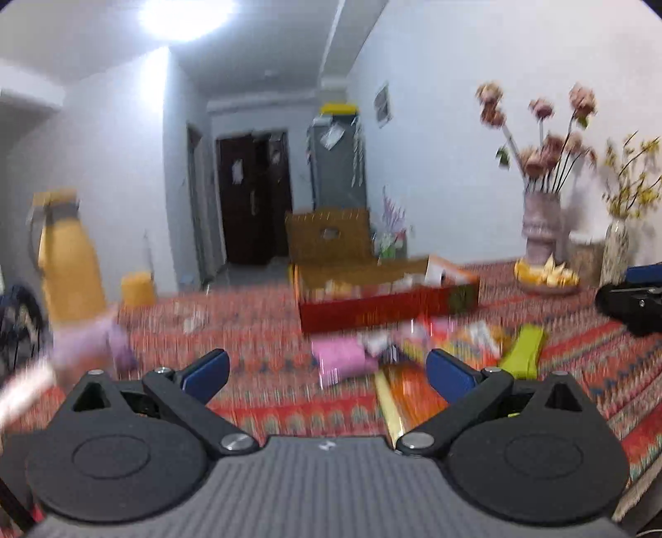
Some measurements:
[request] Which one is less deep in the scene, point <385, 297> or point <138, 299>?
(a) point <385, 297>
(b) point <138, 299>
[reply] (a)
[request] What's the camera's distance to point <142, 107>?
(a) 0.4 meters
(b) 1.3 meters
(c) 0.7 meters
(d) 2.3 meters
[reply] (d)
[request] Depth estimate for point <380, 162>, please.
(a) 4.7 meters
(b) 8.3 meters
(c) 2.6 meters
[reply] (c)
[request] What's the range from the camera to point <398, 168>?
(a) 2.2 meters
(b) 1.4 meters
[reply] (a)
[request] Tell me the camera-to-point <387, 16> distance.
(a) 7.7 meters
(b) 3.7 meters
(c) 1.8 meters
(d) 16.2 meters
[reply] (c)
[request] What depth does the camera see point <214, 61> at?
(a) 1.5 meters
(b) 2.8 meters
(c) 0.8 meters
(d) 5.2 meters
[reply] (b)
